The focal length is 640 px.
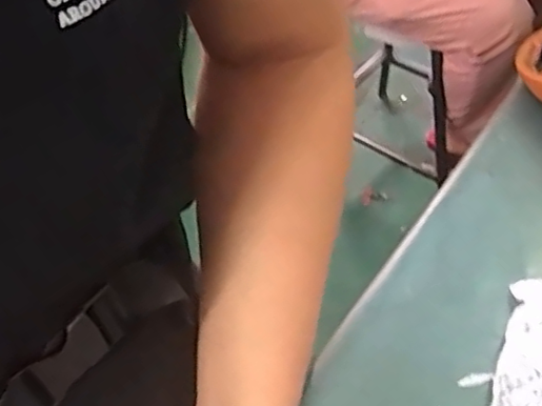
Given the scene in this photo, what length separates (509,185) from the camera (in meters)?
0.698

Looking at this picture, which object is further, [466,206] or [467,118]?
[467,118]

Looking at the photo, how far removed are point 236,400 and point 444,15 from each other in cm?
93.1

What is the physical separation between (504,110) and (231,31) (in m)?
0.523

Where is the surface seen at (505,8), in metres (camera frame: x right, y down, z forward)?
(0.400, -0.330, 1.069)

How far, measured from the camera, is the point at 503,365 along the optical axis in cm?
53.9

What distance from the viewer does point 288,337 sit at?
13.31 inches

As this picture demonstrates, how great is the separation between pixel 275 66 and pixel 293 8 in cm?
2.9

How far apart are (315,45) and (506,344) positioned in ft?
1.199

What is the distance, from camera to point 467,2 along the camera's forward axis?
3.570 ft

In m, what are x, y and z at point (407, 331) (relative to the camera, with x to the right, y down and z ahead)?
(0.135, 0.127, 0.608)

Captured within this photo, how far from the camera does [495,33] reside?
1054 millimetres

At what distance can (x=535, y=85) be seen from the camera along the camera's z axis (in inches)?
29.21

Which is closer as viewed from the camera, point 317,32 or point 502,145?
point 317,32

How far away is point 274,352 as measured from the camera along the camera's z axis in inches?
13.11

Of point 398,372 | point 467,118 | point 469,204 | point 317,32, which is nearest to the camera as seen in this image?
point 317,32

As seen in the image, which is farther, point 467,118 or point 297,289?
point 467,118

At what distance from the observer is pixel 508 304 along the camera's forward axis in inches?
23.89

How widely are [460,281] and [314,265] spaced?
0.357 meters

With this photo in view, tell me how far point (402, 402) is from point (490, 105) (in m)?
0.828

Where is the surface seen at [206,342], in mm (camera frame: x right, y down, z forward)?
(-34, 76, 349)

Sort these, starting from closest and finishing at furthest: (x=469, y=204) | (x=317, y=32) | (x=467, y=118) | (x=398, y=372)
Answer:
(x=317, y=32) → (x=398, y=372) → (x=469, y=204) → (x=467, y=118)

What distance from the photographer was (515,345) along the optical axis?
0.551 metres
